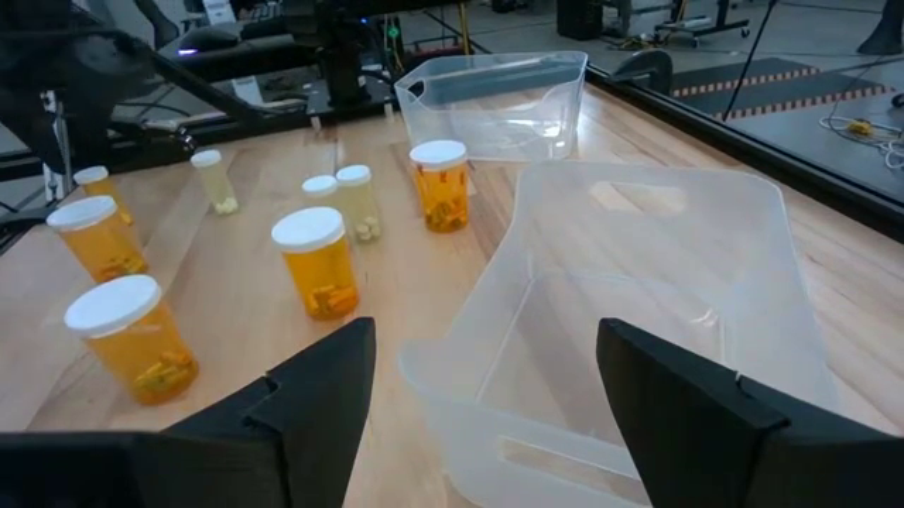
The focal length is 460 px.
Q1. To bring the camera into contact with one of the cap at column 79, row 213 or the pill bottle at column 117, row 316, which needs less travel?
A1. the pill bottle

Q2. If the camera rolled a half turn around its lens axis, which side of the image would the cap at column 79, row 213 be on, left or right?
A2. right

Q3. With a gradient filter shading the upper part of the frame, which of the cap at column 79, row 213 or the pill bottle at column 117, row 316 receives heavier shading?
A3. the cap

Q4. In a horizontally flipped, selfie-style version of this photo, is the cap at column 79, row 213 on the right or left?
A4. right

Q5. If this photo were mirrored horizontally, on which side of the pill bottle at column 117, row 316 would the gripper appear, left or right?
A5. left

Q6. Scanning the photo bottom row first and moving up, which gets encountered earlier, the cap at column 79, row 213 or the pill bottle at column 117, row 316?
A6. the pill bottle

